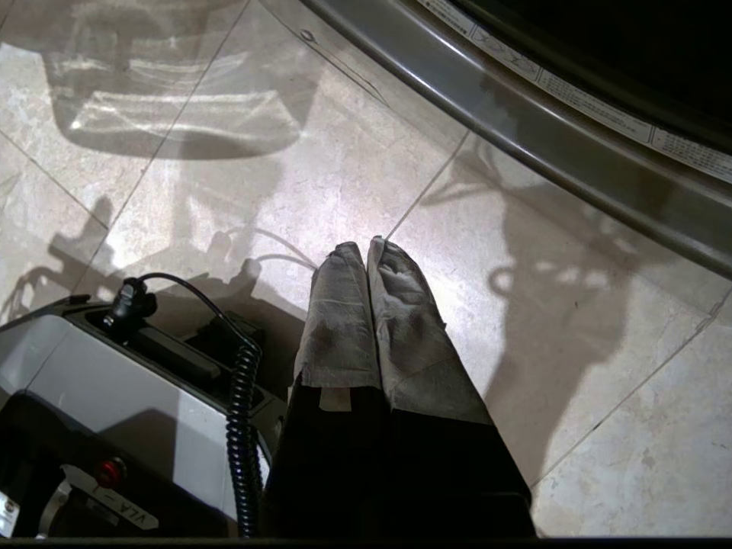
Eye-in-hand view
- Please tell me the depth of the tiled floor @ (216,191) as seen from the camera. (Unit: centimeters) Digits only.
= 68.6
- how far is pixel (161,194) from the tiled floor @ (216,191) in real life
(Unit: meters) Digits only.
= 0.091
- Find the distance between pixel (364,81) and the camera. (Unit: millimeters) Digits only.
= 631
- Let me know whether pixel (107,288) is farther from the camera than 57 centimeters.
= yep
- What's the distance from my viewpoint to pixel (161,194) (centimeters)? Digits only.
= 70.4
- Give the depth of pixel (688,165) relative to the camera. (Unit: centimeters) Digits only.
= 27.4
